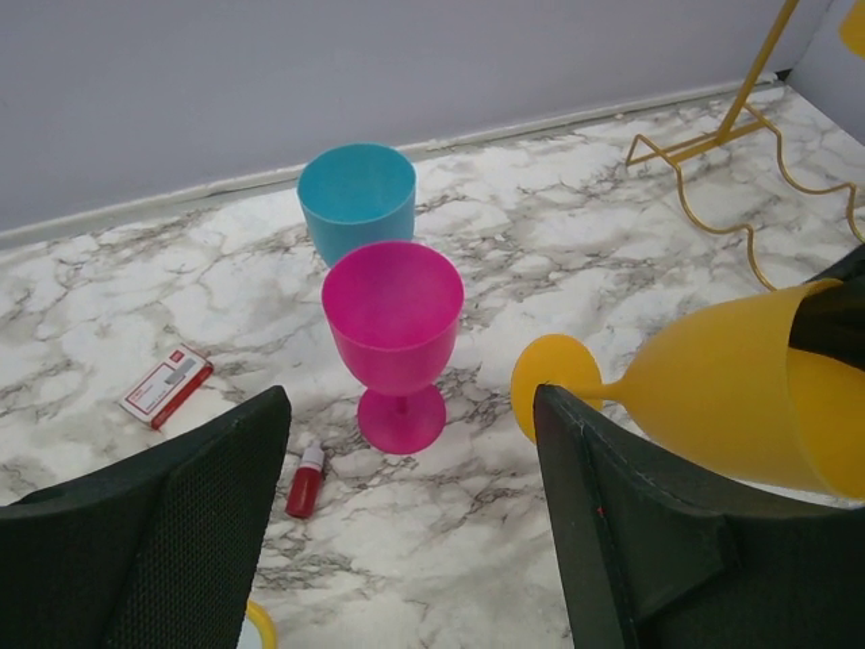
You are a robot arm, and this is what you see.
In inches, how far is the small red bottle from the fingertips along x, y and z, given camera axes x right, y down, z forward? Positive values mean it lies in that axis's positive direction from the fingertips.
(-3.6, 3.9, 9.6)
